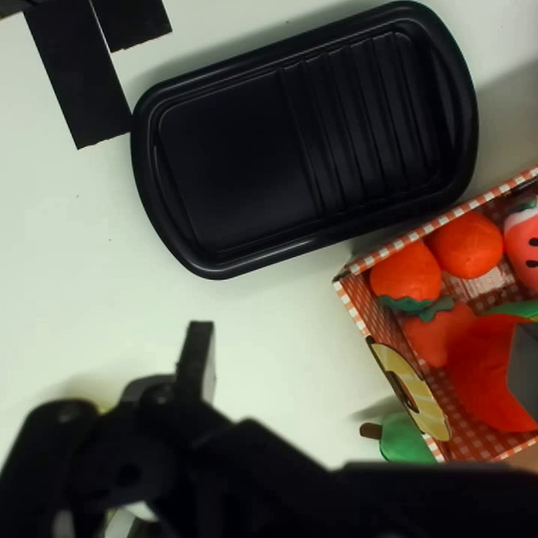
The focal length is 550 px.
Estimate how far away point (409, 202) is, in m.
0.431
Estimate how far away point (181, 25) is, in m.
0.410
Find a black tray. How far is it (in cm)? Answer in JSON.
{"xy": [306, 143], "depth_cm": 43.6}
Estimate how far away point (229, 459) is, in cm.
8.9
